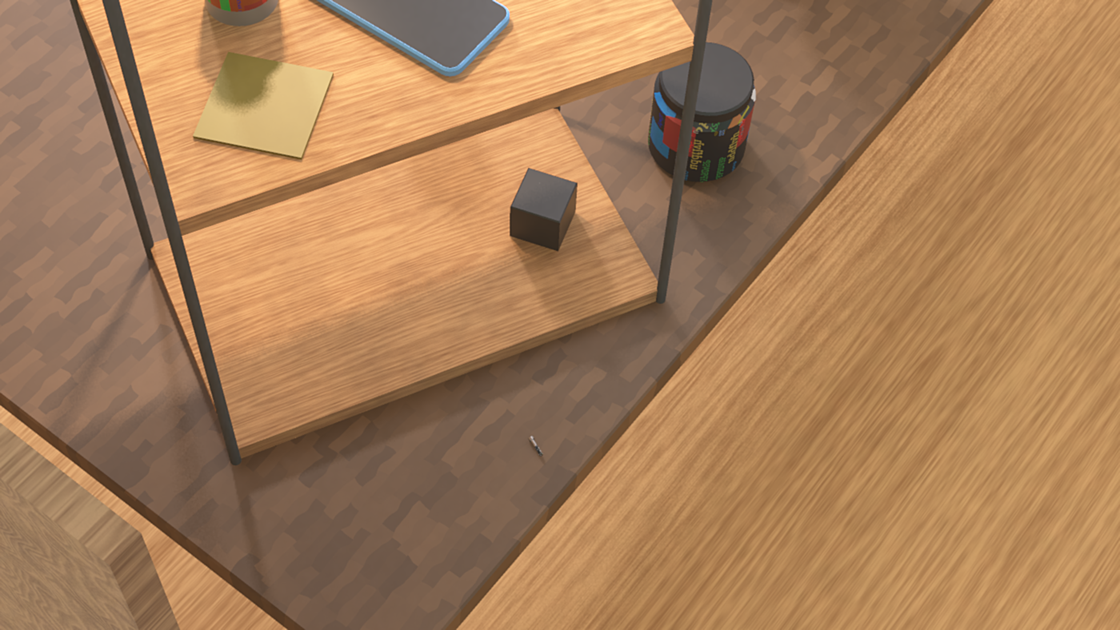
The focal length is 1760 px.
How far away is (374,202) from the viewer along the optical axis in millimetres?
1540

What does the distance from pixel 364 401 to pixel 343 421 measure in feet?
0.085

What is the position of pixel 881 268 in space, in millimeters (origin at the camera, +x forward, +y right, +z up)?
(2491, 455, 66)

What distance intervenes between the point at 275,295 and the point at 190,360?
89mm

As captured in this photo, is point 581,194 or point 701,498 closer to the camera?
point 581,194

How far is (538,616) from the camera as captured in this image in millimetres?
2197

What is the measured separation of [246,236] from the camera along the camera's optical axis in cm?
151.7

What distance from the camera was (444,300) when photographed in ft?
4.886

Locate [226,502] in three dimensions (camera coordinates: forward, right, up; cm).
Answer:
(140.2, -26.6, -15.0)

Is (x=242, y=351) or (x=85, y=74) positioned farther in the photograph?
(x=85, y=74)

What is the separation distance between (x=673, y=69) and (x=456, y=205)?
0.223 meters

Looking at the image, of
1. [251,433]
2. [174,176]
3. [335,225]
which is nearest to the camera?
[174,176]

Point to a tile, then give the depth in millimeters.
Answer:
[264,105], 1186 millimeters

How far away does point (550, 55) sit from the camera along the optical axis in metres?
1.221

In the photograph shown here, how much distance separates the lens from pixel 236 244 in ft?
4.961

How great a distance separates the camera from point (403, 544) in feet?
4.554

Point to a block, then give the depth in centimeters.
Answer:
[542, 209], 148.7 centimeters

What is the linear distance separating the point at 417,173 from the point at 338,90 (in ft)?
1.185

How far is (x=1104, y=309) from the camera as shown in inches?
97.11
